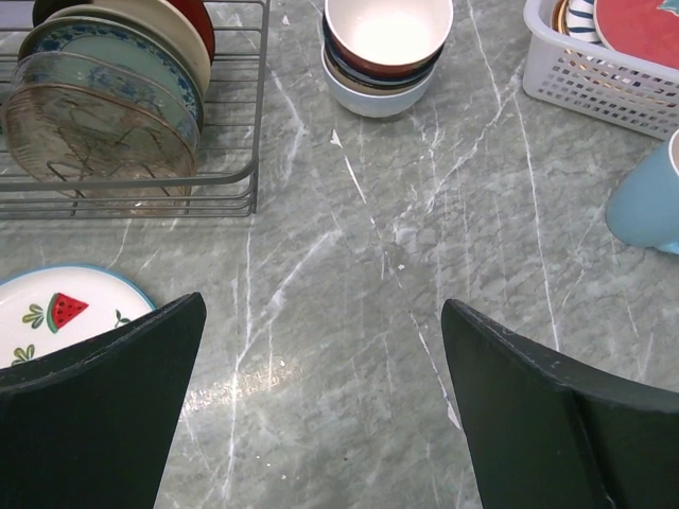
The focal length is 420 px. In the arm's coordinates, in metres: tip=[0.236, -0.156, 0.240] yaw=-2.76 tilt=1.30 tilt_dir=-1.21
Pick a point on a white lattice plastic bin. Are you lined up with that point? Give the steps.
White lattice plastic bin: pixel (605, 84)
Where the gripper would land if it went straight down: (319, 386)
Offset right in the image ≈ 0.274 m
Offset up in the image ≈ 0.281 m
Image right, in the arm's axes = (cos(yaw), sin(yaw)) = (cos(-2.76), sin(-2.76)) = (-0.928, -0.372)
Image up, in the arm's axes = (-sin(yaw), cos(yaw)) = (0.372, -0.928)
Move = offset right × image right + offset up × image up = 0.274 × (-0.928, -0.372) + 0.281 × (0.372, -0.928) = (-0.150, -0.363) m
Goal = tip + move = (0.236, -0.156) + (-0.150, -0.363) = (0.086, -0.519) m
Distance to move = √((-0.150)² + (-0.363)²) = 0.393 m
Lined up (within 0.02 m)? 0.393 ≥ 0.02, so no
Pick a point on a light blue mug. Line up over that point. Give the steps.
Light blue mug: pixel (642, 211)
Where the gripper would land if it went straight down: (319, 386)
Offset right in the image ≈ 0.285 m
Offset up in the image ≈ 0.146 m
Image right, in the arm's axes = (cos(yaw), sin(yaw)) = (cos(-2.76), sin(-2.76)) = (-0.928, -0.372)
Image up, in the arm's axes = (-sin(yaw), cos(yaw)) = (0.372, -0.928)
Move = offset right × image right + offset up × image up = 0.285 × (-0.928, -0.372) + 0.146 × (0.372, -0.928) = (-0.210, -0.242) m
Goal = tip + move = (0.236, -0.156) + (-0.210, -0.242) = (0.026, -0.398) m
Distance to move = √((-0.210)² + (-0.242)²) = 0.320 m
Already lined up (within 0.02 m)? 0.320 ≥ 0.02, so no
